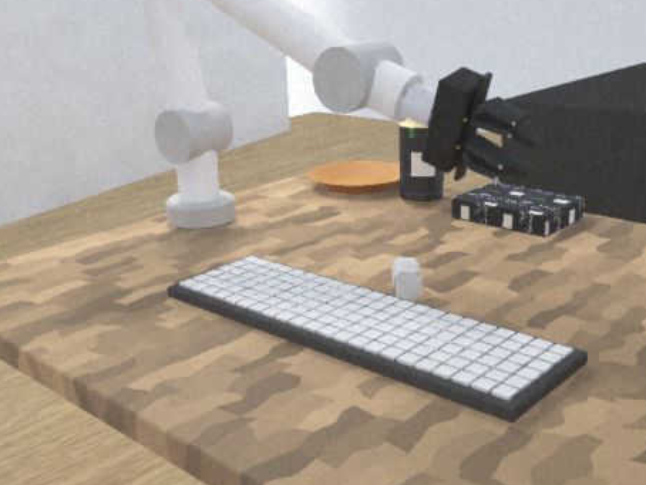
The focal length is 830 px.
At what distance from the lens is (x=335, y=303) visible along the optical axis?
854mm

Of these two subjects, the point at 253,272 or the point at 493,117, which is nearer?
the point at 493,117

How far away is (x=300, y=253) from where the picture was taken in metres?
1.056

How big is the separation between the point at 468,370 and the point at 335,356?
13.0 cm

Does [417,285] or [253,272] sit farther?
[253,272]

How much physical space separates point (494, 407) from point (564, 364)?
0.307 ft

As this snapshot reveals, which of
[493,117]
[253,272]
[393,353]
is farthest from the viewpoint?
[253,272]

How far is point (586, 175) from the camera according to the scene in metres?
2.105

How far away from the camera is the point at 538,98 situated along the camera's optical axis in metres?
2.194

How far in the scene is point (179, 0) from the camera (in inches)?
44.34

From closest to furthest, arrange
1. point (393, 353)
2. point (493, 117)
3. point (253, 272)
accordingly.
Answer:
point (393, 353)
point (493, 117)
point (253, 272)

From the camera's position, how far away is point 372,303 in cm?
85.0

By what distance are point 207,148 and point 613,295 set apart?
57.0 centimetres

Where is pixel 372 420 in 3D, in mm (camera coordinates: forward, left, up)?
(667, -39, -143)

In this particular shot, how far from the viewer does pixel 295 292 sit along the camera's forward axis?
0.888m

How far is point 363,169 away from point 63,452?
4.604ft

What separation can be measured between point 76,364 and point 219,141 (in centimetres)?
47.0

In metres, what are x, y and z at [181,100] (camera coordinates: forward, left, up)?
(1.133, 0.194, 0.195)

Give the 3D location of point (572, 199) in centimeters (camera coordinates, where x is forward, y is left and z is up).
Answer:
(113.3, -34.0, 5.8)

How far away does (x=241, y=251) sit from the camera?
1075 millimetres

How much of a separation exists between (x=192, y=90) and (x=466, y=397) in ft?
2.099

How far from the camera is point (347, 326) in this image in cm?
80.1
